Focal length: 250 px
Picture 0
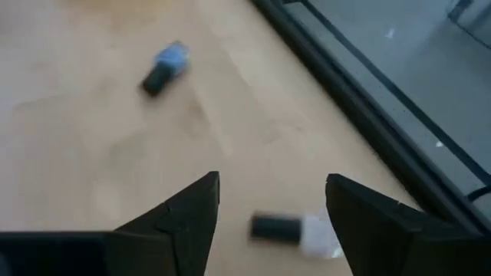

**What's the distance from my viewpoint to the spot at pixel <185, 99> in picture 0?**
Roughly 8.5 in.

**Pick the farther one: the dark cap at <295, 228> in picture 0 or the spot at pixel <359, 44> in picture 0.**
I think the spot at pixel <359, 44> in picture 0.

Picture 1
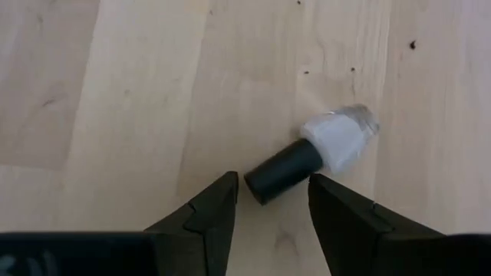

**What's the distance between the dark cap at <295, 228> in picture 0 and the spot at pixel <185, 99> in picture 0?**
~5.4 in

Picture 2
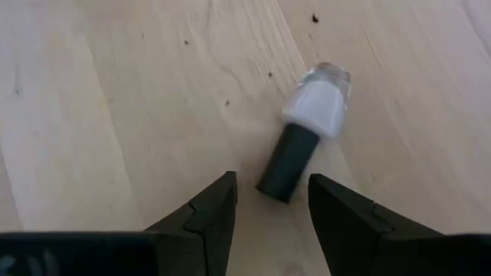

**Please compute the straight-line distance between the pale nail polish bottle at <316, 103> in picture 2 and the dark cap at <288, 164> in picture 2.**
1.1 in

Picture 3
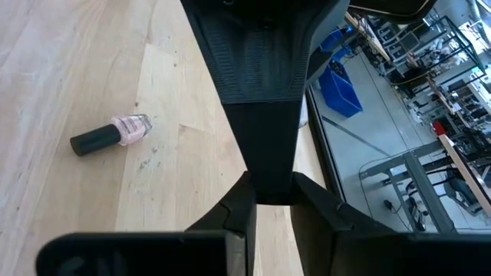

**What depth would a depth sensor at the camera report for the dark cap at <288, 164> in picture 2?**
Looks like 3.9 in.

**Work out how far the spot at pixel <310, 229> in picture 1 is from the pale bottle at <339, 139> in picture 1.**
I'd say 1.8 in.

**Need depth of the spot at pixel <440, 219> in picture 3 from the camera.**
79.2 in or so.

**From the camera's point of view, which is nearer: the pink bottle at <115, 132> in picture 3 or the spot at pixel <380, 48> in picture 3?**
The pink bottle at <115, 132> in picture 3, by the look of it.

